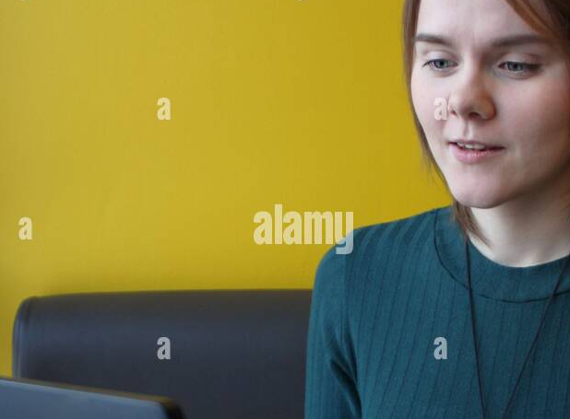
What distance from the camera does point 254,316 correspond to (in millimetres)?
1563

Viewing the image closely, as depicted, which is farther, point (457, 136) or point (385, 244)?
point (385, 244)

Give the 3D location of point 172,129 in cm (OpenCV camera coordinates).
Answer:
(-18, -12, 171)

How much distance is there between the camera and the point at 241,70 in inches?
67.3

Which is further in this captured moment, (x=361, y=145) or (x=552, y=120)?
(x=361, y=145)

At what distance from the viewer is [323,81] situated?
171 centimetres

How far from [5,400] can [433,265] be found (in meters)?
0.76

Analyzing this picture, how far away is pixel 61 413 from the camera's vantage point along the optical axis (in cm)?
52

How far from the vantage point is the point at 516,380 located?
112cm

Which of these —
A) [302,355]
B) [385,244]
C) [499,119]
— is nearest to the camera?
[499,119]

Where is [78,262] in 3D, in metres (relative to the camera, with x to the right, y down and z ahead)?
(-0.33, 0.08, 1.71)

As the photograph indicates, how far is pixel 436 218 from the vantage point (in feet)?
4.22

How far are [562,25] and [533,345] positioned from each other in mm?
328

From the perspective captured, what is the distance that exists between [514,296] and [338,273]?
0.74 ft

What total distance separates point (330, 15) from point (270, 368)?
565mm

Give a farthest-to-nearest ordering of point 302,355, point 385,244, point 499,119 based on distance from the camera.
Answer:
point 302,355 → point 385,244 → point 499,119

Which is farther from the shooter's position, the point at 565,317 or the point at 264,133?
the point at 264,133

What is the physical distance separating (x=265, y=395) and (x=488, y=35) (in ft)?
2.21

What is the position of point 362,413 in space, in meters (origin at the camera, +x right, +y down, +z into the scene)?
(0.09, 0.23, 1.22)

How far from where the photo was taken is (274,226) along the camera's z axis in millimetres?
1711

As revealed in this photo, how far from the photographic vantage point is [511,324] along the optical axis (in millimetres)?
1146

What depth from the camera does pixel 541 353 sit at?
43.9 inches

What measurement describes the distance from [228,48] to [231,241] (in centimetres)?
30
